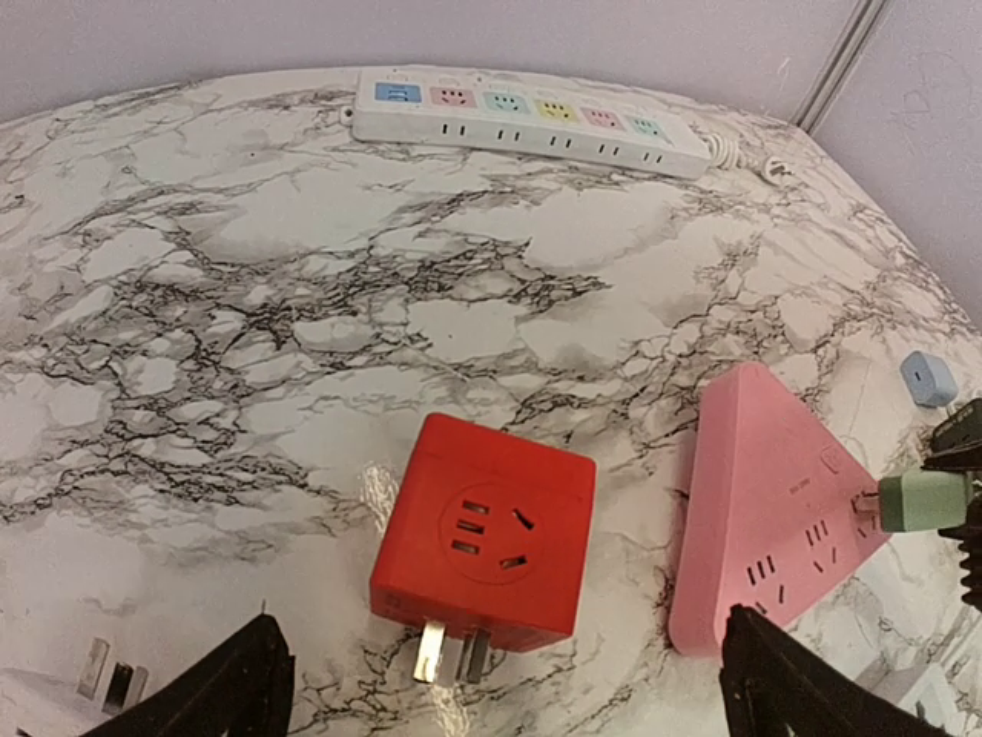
- If the long power strip slides right in the image, does the sideways gap between it and the pink triangular socket block at [775, 536] get smaller?
- yes
- To slide the pink triangular socket block at [775, 536] toward the long power strip, which way do I push it, right or left, from the camera's view?
- left
- For a time-of-flight sensor at the lens, would the red cube adapter or the long power strip return its echo later? Answer the red cube adapter or the long power strip.
- the long power strip
- Rotating the picture 90 degrees counterclockwise, which would sit farther left, the long power strip or the red cube adapter?
- the long power strip
- When a scanner sweeps this picture from top to bottom, does it reach the red cube adapter later than the long power strip?
- yes
- Suppose someone stood far beyond both objects, looking straight back toward the camera. Which would be nearer to them, the long power strip or the red cube adapter?
- the long power strip
